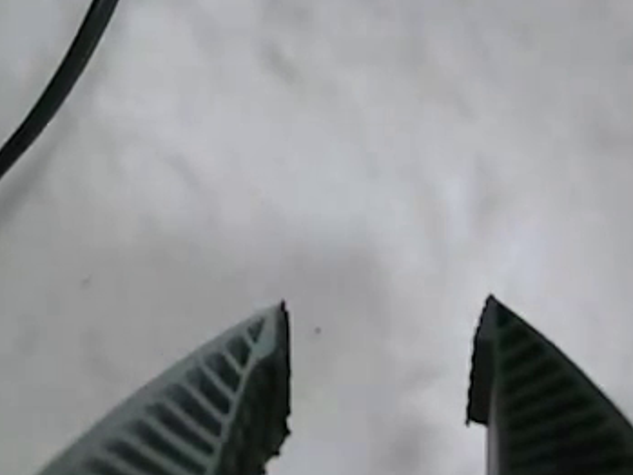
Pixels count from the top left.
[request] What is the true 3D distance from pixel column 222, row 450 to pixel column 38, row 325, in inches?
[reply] Looks like 2.8 in.
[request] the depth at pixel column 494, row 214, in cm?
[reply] 13.8 cm.
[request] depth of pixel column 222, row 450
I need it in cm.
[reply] It's roughly 9.9 cm from the lens.
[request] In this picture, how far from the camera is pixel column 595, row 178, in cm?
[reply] Depth: 13.4 cm.
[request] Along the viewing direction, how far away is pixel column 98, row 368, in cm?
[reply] 15.5 cm.
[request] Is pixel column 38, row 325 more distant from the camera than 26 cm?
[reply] no
